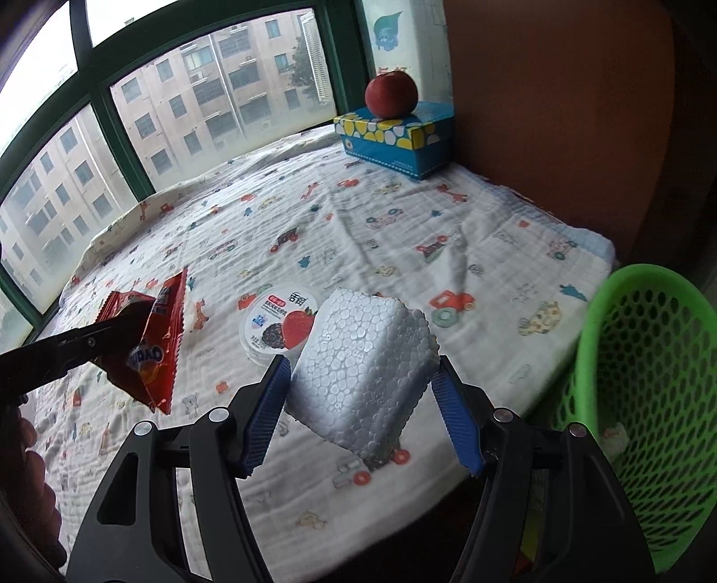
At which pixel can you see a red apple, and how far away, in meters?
(391, 95), 0.344 meters

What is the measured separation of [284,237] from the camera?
13.76 inches

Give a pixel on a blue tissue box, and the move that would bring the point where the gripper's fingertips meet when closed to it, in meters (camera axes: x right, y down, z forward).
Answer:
(395, 139), offset (0.049, -0.257, 0.234)

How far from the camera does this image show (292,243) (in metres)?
0.343

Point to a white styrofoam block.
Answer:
(363, 368)

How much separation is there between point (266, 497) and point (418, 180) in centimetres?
42.7

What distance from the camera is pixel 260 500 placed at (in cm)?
14.8

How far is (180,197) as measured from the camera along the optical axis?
1.763 ft

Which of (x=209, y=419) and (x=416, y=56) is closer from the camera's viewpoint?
(x=209, y=419)

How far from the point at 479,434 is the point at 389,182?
0.393 meters

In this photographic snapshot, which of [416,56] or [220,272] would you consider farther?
[416,56]

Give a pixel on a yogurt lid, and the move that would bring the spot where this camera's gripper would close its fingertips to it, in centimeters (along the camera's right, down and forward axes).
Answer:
[280,328], offset (-7.2, -0.3, 10.6)

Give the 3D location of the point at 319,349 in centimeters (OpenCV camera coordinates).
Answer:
(-1.7, 2.4, 11.0)

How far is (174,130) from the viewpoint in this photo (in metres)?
0.480

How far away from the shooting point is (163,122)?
1.468 ft

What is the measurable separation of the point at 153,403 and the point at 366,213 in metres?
0.319

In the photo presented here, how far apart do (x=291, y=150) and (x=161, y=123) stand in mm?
354

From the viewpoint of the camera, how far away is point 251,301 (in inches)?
11.42

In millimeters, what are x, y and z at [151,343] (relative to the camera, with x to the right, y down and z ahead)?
(-113, 29, 115)

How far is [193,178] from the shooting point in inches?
21.83

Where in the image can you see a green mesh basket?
(645, 404)

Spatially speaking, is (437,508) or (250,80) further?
(250,80)

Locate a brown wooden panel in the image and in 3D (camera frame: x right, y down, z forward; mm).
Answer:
(560, 112), at (219, -193, 194)
